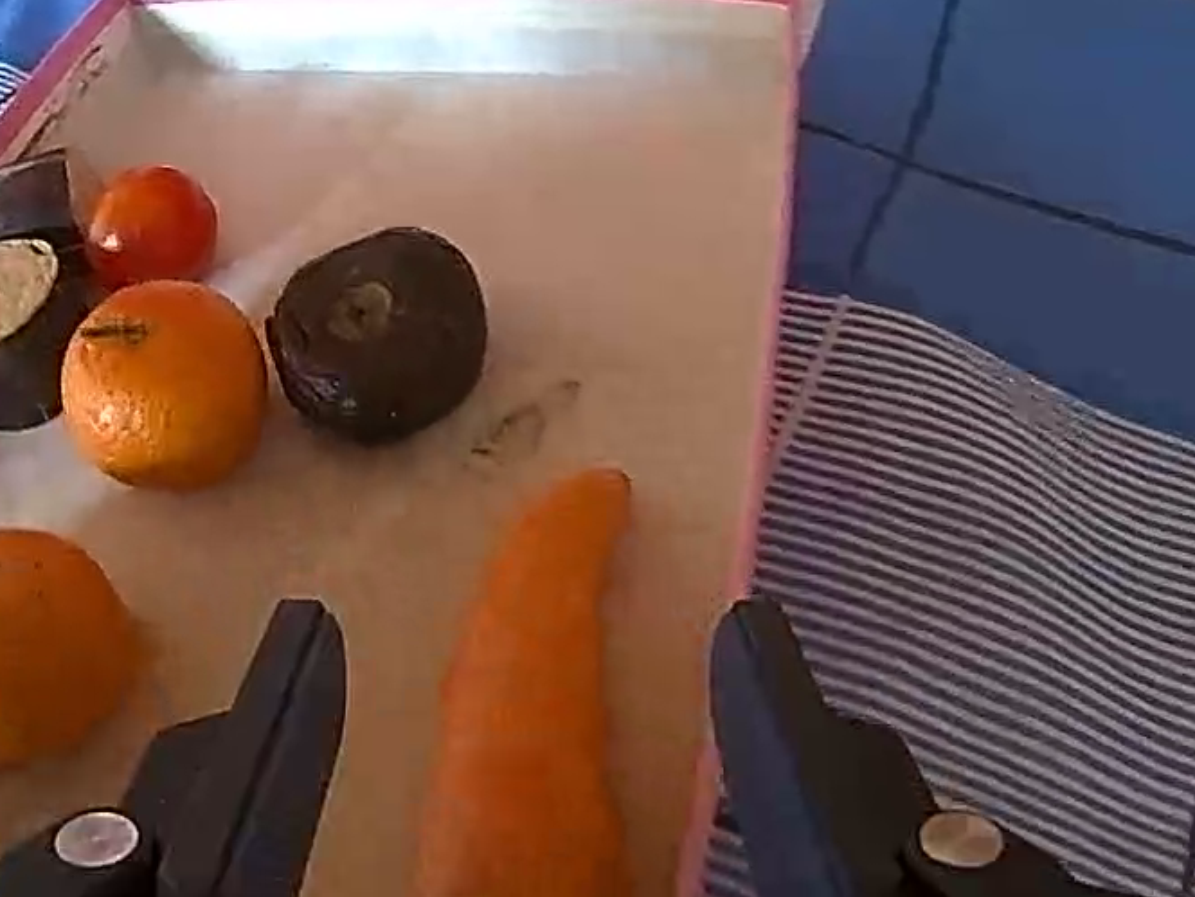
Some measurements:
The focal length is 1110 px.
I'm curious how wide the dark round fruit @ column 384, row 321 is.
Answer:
0.040 meters
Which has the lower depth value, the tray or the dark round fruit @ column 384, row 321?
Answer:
the dark round fruit
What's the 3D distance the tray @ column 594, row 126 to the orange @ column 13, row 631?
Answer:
0.168 meters
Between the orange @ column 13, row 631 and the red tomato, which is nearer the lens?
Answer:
the orange
